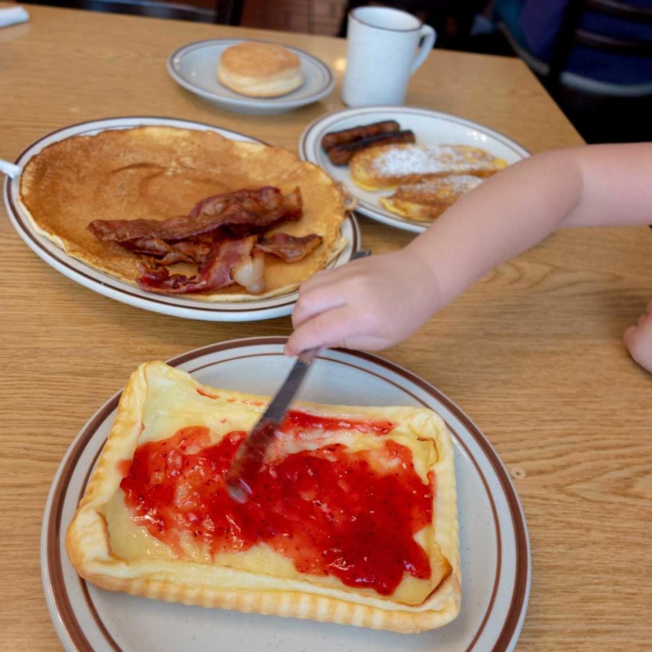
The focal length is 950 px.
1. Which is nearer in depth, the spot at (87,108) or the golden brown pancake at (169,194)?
golden brown pancake at (169,194)
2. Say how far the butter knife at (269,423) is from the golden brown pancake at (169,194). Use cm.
26.7
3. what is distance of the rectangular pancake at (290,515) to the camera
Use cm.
53.6
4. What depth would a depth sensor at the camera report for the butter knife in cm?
55.6
